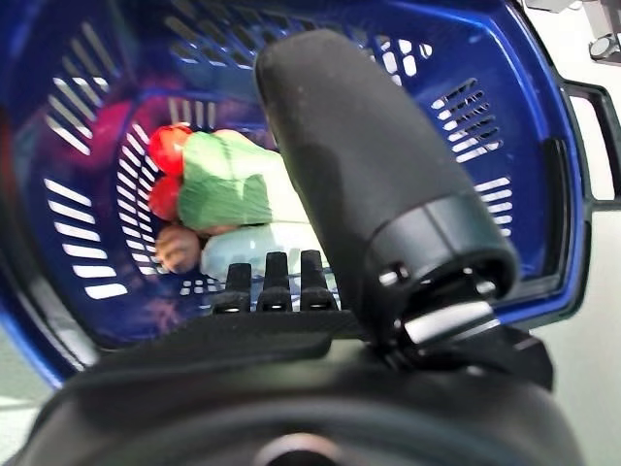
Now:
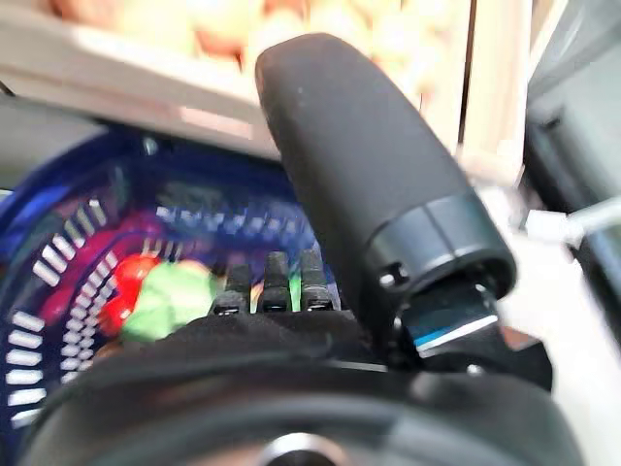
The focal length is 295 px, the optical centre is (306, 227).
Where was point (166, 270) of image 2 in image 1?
[204, 139]
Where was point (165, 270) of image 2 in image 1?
[203, 139]
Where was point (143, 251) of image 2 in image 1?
[172, 119]
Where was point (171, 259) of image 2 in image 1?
[205, 125]
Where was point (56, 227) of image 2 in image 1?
[54, 61]
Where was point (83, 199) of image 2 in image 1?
[75, 21]
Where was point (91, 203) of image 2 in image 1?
[87, 30]
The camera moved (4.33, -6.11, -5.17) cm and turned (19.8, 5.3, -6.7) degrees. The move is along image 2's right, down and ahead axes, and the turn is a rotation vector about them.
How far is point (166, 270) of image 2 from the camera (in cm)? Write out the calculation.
In image 1: (204, 139)
Lens distortion: small
With the camera's turn undone = (204, 139) rotated by (-19.8, -5.3, 6.7) degrees = (183, 229)
Parallax in y = 229 - 270 = -41 px
Pixels from centre = 229 - 227 = 2 px
Depth = (focal length · move down - pixels from centre · move ahead) / parallax = (295 · (-6.11) - 2 · (-5.17)) / (-41) = (-1802.45 - (-10.34)) / (-41) = -1792.11 / (-41) = 43.7 cm
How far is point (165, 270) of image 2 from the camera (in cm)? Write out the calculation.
In image 1: (203, 139)
Lens distortion: small
With the camera's turn undone = (203, 139) rotated by (-19.8, -5.3, 6.7) degrees = (182, 229)
Parallax in y = 229 - 270 = -41 px
Pixels from centre = 229 - 227 = 2 px
Depth = (focal length · move down - pixels from centre · move ahead) / parallax = (295 · (-6.11) - 2 · (-5.17)) / (-41) = (-1802.45 - (-10.34)) / (-41) = -1792.11 / (-41) = 43.7 cm
